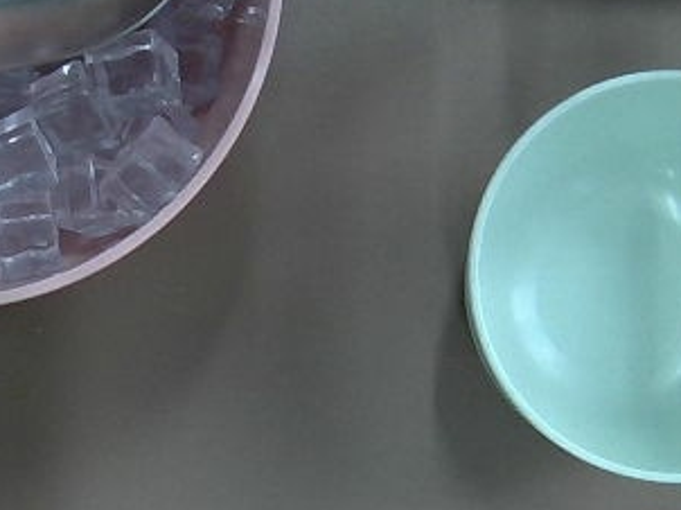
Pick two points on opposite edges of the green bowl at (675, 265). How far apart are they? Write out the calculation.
True span ≈ 13.4 cm
Edge pixels: (671, 73), (671, 481)
Apparent span = 481 - 73 = 408 px
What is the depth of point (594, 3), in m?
0.40
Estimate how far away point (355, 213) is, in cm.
39.1
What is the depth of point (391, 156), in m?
0.39
